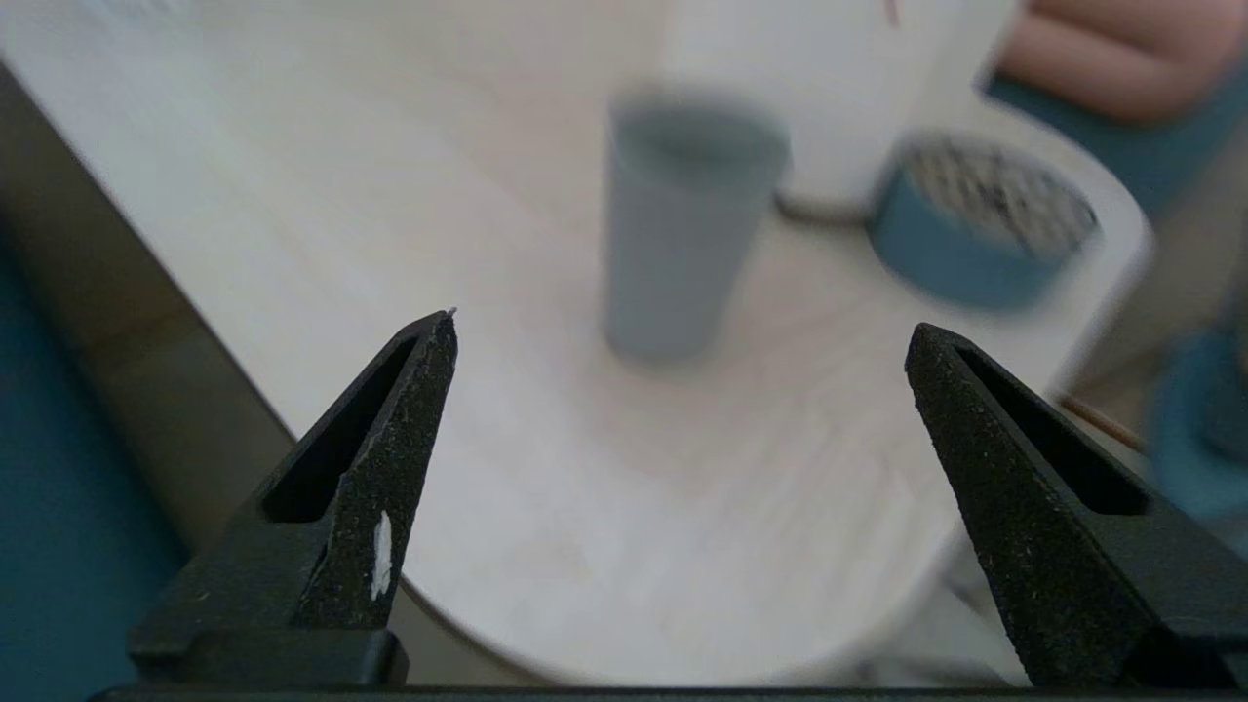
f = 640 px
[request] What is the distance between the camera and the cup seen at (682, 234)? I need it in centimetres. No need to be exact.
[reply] Roughly 26 cm.
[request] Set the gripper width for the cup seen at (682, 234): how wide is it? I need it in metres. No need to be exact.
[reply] That'd be about 0.07 m.
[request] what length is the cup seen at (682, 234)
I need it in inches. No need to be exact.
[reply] It's about 5 in long.
